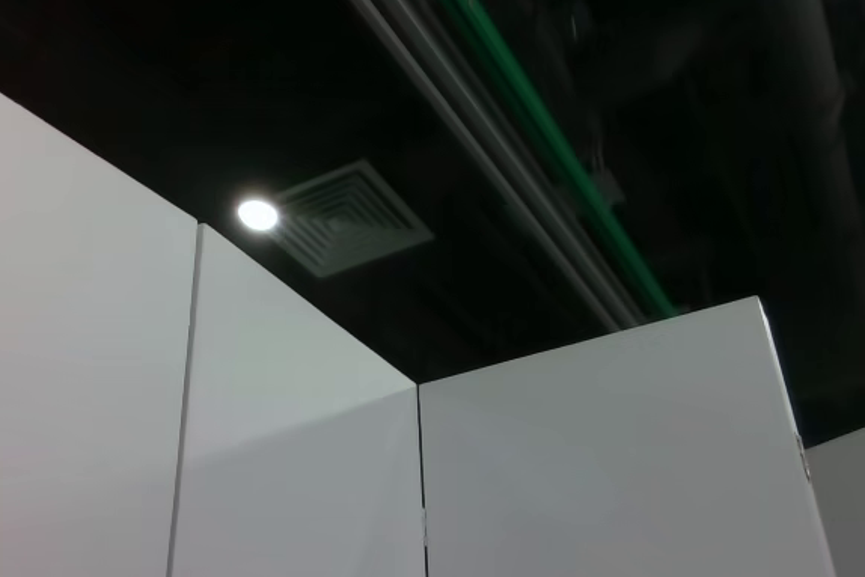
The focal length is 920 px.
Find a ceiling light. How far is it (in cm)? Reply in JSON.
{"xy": [256, 213], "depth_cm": 349.9}
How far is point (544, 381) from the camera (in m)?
1.088
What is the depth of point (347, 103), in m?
3.056
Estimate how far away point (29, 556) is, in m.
0.577
